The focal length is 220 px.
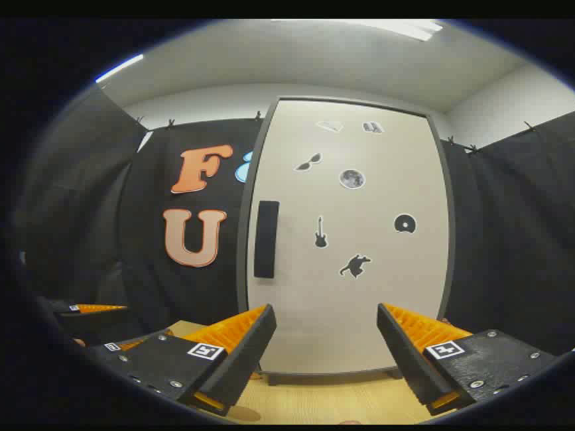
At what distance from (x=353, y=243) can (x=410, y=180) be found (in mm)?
186

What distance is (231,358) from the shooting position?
0.239 ft

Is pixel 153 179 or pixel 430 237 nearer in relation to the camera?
pixel 430 237

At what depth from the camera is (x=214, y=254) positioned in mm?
839

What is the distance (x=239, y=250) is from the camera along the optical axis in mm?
344

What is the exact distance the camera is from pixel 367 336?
29.4cm

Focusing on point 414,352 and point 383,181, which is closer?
point 414,352

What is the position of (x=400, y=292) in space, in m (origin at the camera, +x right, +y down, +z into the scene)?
(0.193, 0.153, 0.307)

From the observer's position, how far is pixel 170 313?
0.823m

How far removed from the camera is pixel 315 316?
1.022 ft

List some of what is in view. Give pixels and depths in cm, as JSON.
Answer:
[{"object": "handle", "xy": [265, 239], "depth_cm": 32.9}, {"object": "door", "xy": [351, 248], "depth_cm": 33.2}]

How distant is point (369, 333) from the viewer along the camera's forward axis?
0.295 metres

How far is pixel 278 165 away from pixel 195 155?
0.725 meters

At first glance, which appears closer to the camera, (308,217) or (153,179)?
(308,217)

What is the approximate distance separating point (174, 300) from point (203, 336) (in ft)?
3.180

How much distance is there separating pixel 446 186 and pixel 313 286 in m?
0.348

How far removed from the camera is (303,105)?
42.5 cm

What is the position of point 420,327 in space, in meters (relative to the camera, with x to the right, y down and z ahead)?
(0.071, 0.072, 0.084)
